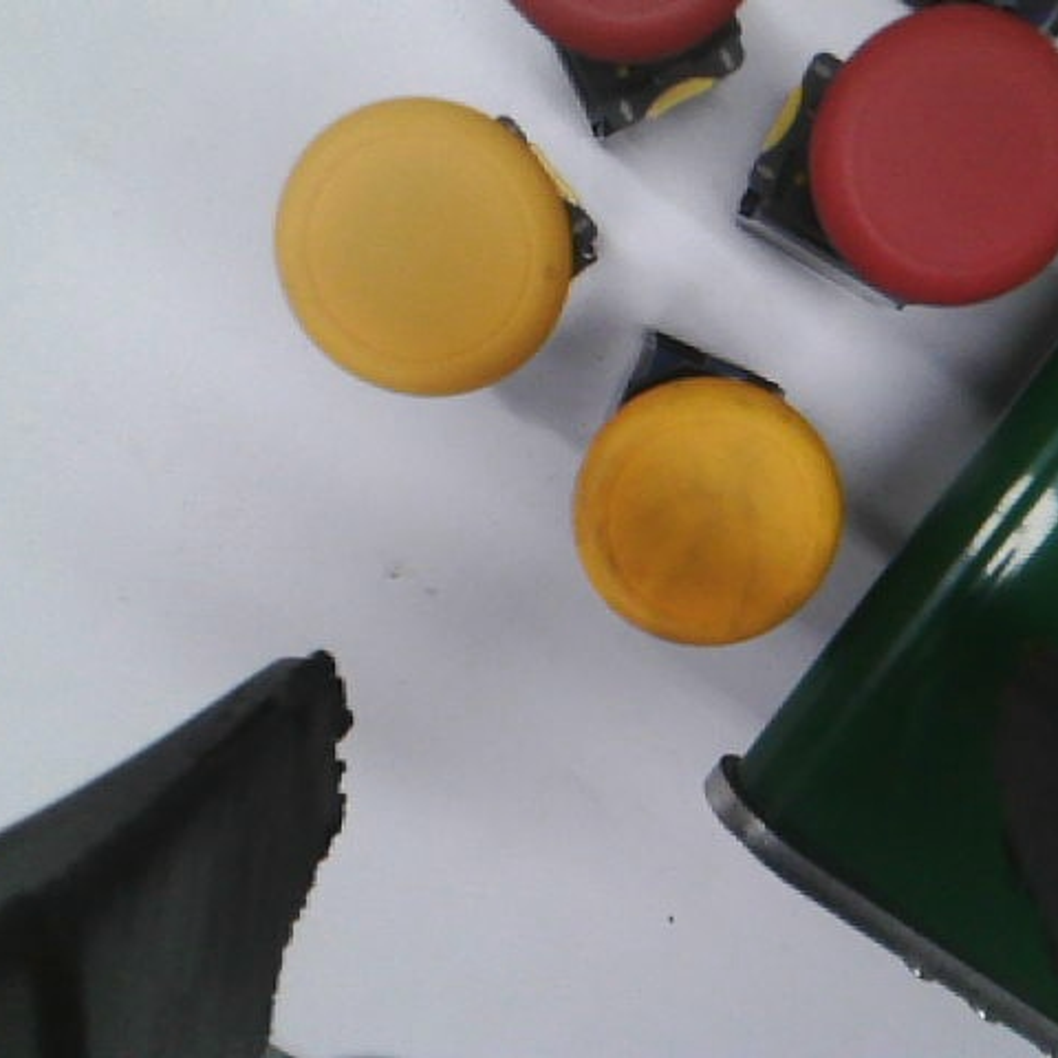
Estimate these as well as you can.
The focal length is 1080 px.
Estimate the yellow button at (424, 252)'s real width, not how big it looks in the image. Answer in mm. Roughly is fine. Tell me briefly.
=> Best guess: 38 millimeters.
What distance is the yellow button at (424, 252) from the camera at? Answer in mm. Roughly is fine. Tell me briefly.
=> Roughly 140 millimeters from the viewpoint.
